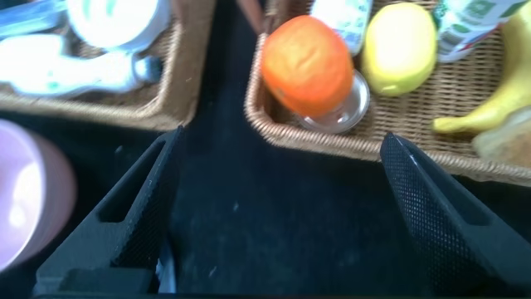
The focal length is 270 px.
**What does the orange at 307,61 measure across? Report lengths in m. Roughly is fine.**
0.07 meters.

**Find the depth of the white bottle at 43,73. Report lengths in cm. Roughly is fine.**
30 centimeters.

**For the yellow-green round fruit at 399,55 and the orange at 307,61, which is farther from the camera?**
The yellow-green round fruit.

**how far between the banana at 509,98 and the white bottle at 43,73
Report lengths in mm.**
463 millimeters.

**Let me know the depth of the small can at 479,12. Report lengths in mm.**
189 millimeters.

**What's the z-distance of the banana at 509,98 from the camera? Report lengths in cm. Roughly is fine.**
23 centimeters.

